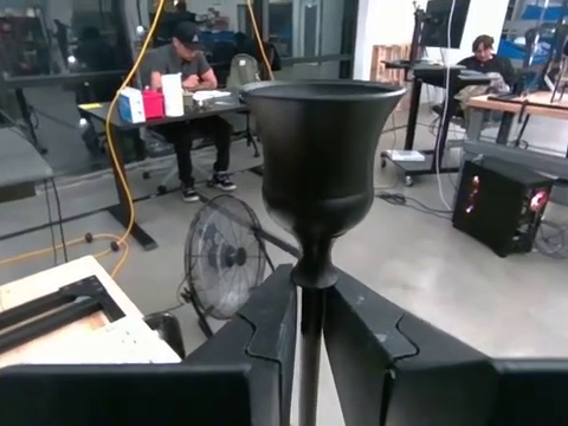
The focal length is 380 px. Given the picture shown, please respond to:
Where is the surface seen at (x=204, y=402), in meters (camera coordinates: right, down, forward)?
(-0.007, 0.017, 0.035)

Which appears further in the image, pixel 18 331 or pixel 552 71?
pixel 552 71

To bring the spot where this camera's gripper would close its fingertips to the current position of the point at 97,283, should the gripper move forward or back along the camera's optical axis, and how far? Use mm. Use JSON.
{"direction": "forward", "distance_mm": 551}

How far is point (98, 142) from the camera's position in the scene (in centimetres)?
369.1

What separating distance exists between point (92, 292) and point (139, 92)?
1.789 m

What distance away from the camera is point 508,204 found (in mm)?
2311

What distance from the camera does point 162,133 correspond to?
2607 millimetres

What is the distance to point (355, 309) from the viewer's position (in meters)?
0.076

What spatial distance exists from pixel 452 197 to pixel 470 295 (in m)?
1.301

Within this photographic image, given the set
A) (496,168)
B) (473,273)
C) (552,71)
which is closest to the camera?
(473,273)

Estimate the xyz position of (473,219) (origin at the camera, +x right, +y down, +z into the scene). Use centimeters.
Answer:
(127.3, 4.4, 257.5)

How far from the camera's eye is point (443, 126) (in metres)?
3.289

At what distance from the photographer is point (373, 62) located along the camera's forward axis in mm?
5283

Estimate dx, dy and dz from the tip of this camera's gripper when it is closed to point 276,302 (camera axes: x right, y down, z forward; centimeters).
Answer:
(-1.0, 0.0, -3.0)

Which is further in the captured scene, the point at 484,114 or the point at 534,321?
the point at 484,114

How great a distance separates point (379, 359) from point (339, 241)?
252.6 cm

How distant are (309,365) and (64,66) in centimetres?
418.7

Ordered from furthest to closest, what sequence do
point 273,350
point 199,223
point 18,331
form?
1. point 199,223
2. point 18,331
3. point 273,350

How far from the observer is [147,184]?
132.38 inches

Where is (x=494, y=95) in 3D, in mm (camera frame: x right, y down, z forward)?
(1469, -824, 2684)

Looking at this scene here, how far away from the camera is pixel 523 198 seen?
2.202 meters

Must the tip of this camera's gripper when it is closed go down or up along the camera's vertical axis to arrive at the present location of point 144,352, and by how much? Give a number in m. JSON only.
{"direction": "down", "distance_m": 0.106}

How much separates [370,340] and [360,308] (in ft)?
0.037

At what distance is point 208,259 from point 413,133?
2.873m

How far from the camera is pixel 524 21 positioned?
3960 mm

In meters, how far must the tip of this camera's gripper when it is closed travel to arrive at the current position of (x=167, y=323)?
0.550

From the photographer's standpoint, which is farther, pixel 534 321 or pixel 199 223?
pixel 534 321
